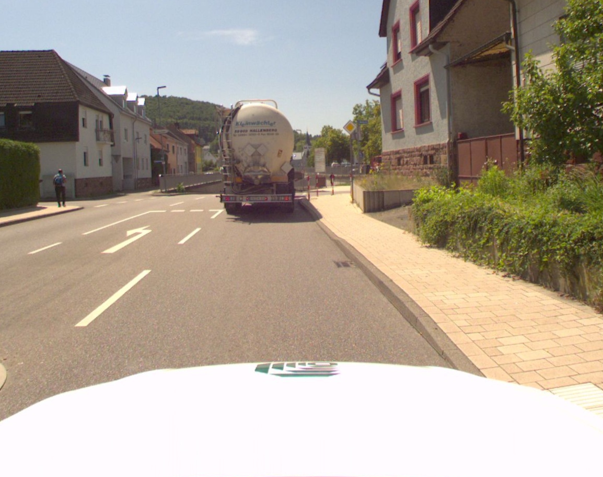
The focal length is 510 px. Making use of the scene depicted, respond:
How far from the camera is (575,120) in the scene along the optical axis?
7177mm

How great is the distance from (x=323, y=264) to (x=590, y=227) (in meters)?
4.19

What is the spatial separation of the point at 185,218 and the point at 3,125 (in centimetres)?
2508

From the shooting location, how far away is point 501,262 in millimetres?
6708

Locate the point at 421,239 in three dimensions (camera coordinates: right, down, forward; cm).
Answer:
(209, -1, 900)

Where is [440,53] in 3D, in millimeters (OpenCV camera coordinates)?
(4302, -5685, 15232)

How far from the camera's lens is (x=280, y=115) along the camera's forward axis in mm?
15968

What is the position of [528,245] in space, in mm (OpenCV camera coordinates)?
(2624, 58, 6011)

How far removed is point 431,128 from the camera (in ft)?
56.9

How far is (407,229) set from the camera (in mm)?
11048

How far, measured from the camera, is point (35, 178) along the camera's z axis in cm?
2136

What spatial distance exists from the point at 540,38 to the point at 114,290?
9.55 meters

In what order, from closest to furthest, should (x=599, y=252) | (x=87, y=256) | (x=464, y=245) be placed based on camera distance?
1. (x=599, y=252)
2. (x=464, y=245)
3. (x=87, y=256)

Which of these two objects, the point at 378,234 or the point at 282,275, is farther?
the point at 378,234

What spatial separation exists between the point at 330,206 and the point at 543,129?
1207 centimetres

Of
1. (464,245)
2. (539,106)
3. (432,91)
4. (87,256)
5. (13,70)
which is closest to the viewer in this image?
(539,106)

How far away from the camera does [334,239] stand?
11.2m

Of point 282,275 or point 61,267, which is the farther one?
point 61,267

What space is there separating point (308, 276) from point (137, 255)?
3.85 m

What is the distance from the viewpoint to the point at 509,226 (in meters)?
6.55

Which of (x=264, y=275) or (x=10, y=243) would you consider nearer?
(x=264, y=275)

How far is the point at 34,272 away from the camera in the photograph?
7991 mm

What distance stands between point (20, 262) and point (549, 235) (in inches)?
334
